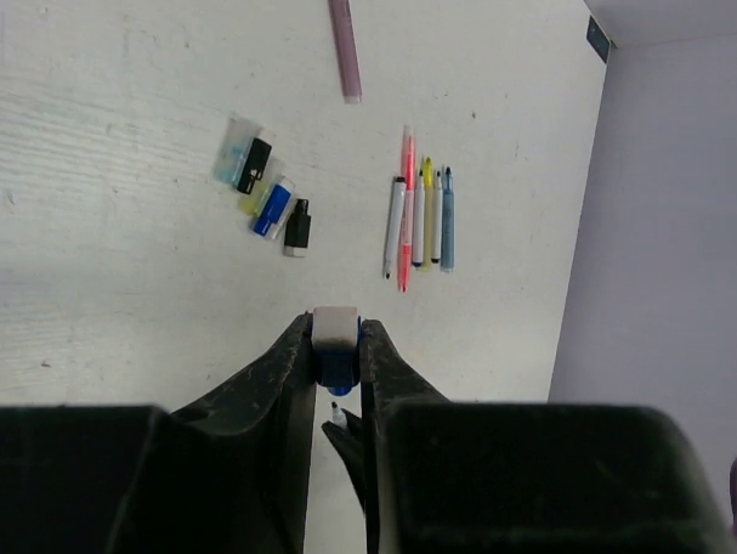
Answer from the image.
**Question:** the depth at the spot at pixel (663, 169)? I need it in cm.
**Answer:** 75.3cm.

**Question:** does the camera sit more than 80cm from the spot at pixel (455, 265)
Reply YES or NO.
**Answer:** NO.

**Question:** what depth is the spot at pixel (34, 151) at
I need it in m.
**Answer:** 0.211m.

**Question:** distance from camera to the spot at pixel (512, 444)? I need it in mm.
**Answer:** 33mm.

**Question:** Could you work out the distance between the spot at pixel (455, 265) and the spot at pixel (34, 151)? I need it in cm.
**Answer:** 39.1cm.

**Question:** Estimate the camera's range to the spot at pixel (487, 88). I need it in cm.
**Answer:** 49.7cm.

